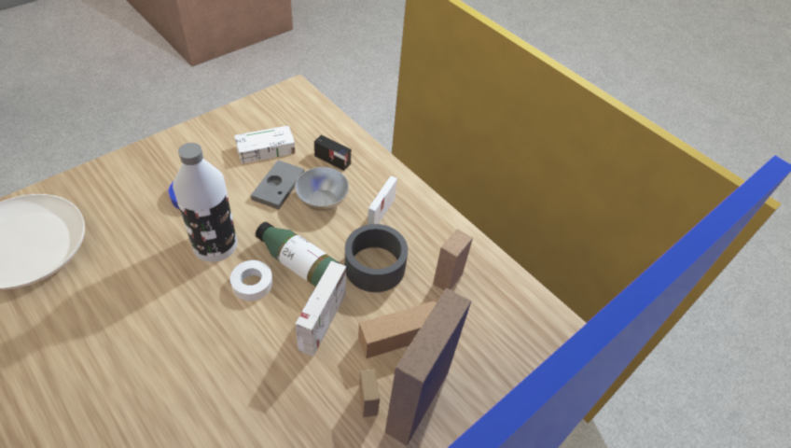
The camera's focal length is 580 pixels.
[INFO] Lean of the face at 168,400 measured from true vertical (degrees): 90°
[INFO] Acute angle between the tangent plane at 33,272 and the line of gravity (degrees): 89°
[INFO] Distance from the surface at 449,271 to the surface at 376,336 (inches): 6 inches
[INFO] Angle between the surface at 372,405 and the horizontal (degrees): 90°
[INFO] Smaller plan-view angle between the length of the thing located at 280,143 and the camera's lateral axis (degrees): 20°
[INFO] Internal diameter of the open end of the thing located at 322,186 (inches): 3 inches
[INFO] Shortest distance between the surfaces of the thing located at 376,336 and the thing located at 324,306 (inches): 2 inches
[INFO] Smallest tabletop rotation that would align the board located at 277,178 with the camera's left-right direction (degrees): 69°
